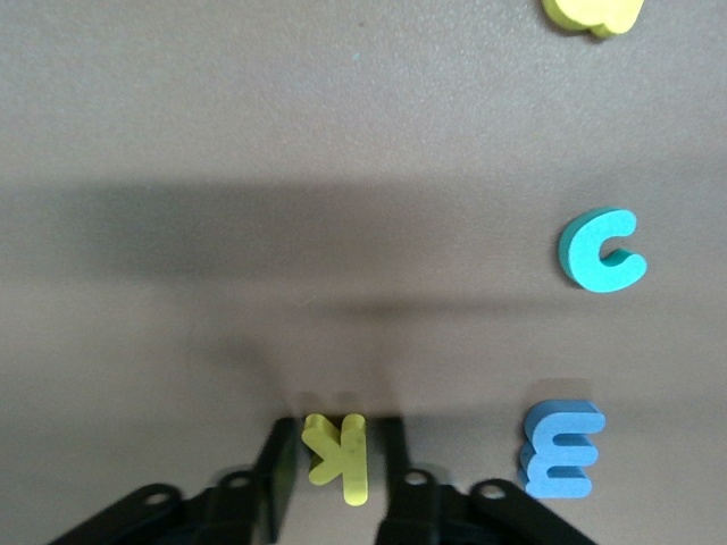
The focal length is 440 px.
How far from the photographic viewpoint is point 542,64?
119 mm

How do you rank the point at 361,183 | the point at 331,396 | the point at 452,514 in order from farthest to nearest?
the point at 331,396
the point at 361,183
the point at 452,514

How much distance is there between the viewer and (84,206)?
0.429 ft

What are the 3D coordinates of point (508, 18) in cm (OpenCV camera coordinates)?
(3.7, -6.8, 11.5)

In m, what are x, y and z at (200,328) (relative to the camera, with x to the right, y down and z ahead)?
(-0.054, 0.017, 0.143)

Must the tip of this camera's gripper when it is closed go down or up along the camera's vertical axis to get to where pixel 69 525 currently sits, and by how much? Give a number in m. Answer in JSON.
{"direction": "down", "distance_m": 0.034}

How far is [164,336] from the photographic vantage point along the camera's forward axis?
0.14m

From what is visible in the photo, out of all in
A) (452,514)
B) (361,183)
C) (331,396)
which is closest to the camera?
(452,514)

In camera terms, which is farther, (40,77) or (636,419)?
(636,419)

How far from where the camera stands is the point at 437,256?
135 millimetres

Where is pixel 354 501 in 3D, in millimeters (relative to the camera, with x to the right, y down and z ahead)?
(-4, 79, 154)

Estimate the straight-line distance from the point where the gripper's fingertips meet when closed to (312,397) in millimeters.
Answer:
26

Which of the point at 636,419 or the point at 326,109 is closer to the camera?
the point at 326,109

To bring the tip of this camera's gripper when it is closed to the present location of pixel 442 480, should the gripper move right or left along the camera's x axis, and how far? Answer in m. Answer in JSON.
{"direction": "right", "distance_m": 0.038}

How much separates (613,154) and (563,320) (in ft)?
0.17

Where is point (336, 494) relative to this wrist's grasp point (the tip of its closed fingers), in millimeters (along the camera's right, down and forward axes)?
(-1, 19, 0)

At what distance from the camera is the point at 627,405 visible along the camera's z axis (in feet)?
0.50

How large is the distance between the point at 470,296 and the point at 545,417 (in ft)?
0.16

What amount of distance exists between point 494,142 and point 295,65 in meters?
0.06

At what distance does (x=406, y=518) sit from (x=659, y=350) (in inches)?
4.19

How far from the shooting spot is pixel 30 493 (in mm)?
165

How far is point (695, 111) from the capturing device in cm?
12.2

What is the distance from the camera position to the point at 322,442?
147mm

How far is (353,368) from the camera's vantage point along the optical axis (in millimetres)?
147

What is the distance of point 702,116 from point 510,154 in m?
0.05

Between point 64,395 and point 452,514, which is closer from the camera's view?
point 452,514

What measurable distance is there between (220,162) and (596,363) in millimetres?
136
